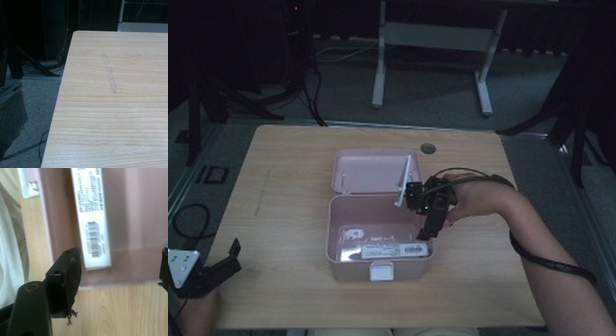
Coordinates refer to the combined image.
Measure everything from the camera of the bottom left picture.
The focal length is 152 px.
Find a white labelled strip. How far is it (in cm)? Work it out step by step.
Location: (93, 217)
Opposite edges: (78, 219), (105, 216)
Span in pixels = sqrt((105 - 78)^2 + (219 - 216)^2) = 27 px
Actual span ≈ 2.8 cm
Depth = focal length * actual span / span in pixels = 152 * 2.8 / 27 = 15.8 cm
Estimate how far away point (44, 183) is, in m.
0.12
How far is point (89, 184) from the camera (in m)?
0.15
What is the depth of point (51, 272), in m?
0.07
